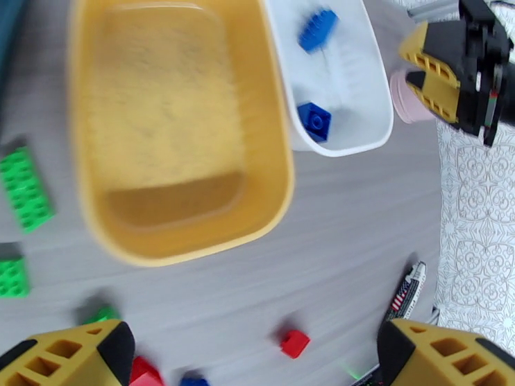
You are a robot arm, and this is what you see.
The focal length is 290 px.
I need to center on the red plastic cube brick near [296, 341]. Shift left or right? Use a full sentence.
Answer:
To bring the tool in line with the red plastic cube brick near [296, 341], nudge it right.
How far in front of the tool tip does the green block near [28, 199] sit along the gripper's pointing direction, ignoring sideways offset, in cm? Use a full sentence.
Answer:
Along where the gripper points, the separation between its tips and the green block near [28, 199] is 10.3cm.
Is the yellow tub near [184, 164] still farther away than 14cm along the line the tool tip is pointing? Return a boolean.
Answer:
True
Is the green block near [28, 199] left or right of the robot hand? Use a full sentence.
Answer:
The lateral correction needed for the green block near [28, 199] is to the left.
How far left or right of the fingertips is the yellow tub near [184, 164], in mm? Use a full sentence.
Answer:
Measured sideways from the fingers, the position of the yellow tub near [184, 164] is 57mm left.
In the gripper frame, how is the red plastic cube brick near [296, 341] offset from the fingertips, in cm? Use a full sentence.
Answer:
Using the gripper's own axes, the move from the fingertips to the red plastic cube brick near [296, 341] is 5.6cm right, 19.8cm down and 14.3cm forward.
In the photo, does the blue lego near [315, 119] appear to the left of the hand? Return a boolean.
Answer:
False
